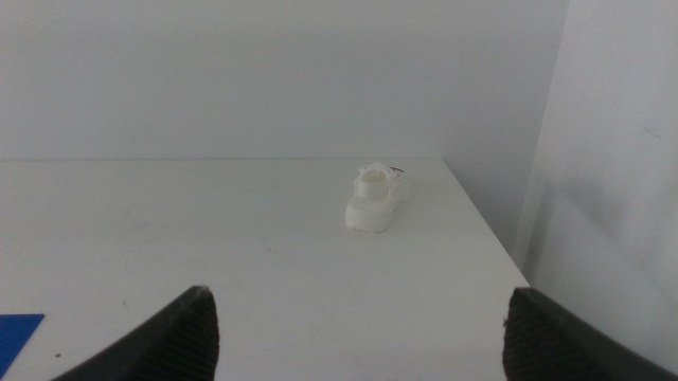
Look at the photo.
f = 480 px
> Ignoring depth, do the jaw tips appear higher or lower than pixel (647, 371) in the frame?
higher
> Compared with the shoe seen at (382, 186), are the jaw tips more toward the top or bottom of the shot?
bottom
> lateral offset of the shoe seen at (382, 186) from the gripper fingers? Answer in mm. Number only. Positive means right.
39
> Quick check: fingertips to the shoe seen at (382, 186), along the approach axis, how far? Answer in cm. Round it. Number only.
37
